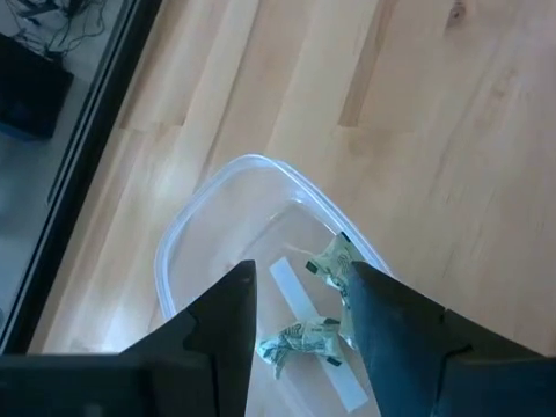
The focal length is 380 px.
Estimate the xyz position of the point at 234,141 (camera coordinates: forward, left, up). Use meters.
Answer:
(0.249, 0.029, 0.044)

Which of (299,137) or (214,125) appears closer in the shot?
(299,137)

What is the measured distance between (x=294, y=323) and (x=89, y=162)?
0.24 m

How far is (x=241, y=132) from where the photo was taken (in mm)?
248

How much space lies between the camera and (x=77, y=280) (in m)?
0.30

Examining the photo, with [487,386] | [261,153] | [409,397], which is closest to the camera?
[487,386]

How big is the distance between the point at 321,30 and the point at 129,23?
196 millimetres

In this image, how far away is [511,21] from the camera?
175 millimetres

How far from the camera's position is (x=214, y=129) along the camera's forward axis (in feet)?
0.86

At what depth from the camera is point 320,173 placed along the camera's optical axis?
0.21 metres

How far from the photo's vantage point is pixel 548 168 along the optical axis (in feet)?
0.50

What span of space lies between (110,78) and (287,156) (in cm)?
20.3

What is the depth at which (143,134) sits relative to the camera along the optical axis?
307mm

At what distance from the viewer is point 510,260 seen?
151 millimetres

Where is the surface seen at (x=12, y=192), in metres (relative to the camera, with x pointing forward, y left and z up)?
(2.204, 1.601, 0.094)

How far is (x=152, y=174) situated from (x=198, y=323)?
239mm
